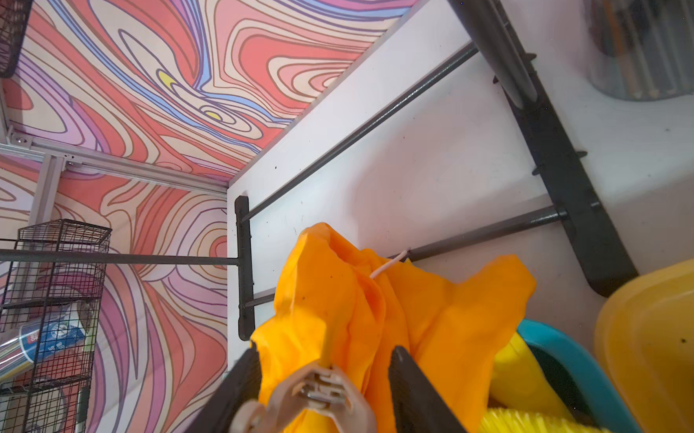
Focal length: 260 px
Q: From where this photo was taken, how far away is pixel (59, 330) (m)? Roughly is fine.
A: 0.38 m
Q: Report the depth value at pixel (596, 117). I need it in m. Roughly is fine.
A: 0.24 m
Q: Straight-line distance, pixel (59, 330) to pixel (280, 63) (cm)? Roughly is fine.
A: 55 cm
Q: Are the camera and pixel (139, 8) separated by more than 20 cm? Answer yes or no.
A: yes
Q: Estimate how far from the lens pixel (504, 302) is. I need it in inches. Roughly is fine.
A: 7 in
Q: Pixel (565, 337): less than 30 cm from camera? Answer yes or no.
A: yes
